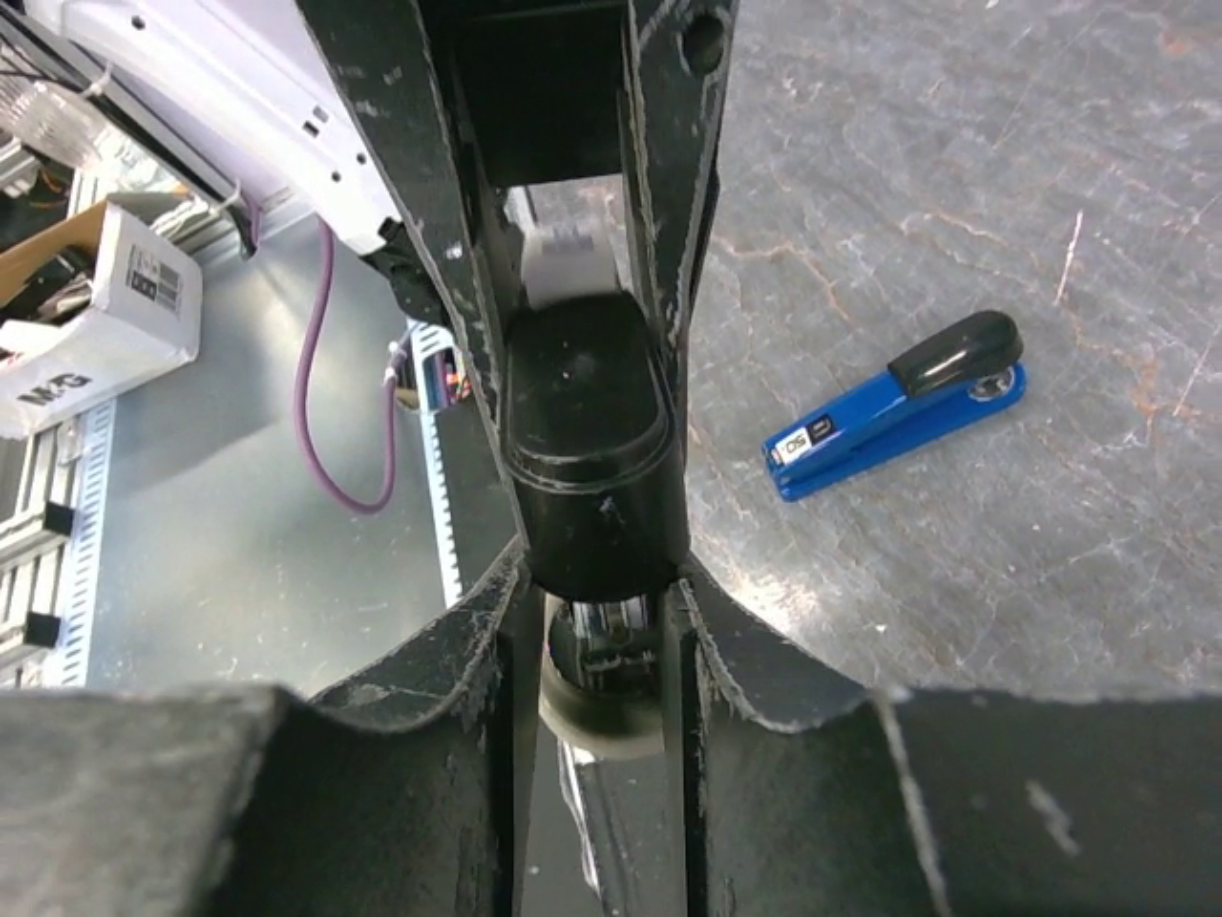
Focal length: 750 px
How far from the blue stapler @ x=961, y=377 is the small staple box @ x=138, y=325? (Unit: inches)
approx. 26.2in
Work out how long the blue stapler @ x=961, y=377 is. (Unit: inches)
approx. 5.7in
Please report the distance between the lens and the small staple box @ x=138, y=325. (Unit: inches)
approx. 26.0in
